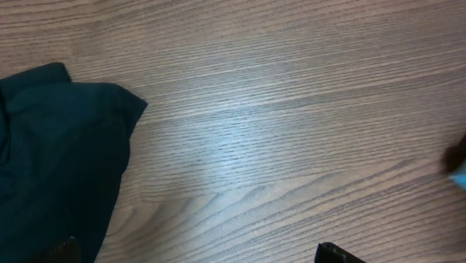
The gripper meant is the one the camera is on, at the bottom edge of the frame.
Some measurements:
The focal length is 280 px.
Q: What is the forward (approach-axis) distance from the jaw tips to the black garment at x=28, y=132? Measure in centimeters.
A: 19.4 centimeters
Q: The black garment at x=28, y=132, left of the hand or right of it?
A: Left
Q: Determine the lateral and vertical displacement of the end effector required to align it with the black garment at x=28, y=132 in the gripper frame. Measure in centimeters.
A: Left 17.5 centimeters, then down 3.3 centimeters
